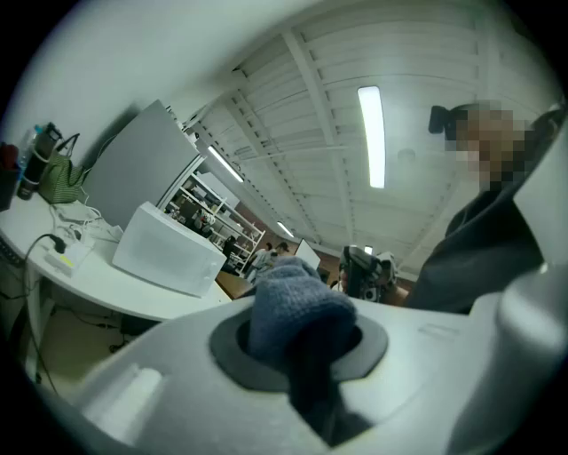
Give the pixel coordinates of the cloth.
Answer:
[294,305]

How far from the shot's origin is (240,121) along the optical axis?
1783mm

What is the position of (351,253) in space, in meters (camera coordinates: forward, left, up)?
(0.235, -0.121, -0.051)

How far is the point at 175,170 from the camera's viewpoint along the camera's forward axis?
670 mm

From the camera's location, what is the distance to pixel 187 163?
0.725 meters

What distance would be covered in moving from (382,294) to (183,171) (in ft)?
3.726

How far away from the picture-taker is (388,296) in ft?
0.795

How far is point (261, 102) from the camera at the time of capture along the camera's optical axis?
1453 mm

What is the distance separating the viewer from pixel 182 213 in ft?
7.232

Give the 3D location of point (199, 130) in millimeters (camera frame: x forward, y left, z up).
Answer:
(2380, 2016, 2228)

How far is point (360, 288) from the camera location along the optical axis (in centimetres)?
24.0

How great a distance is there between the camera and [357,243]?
3.730 m
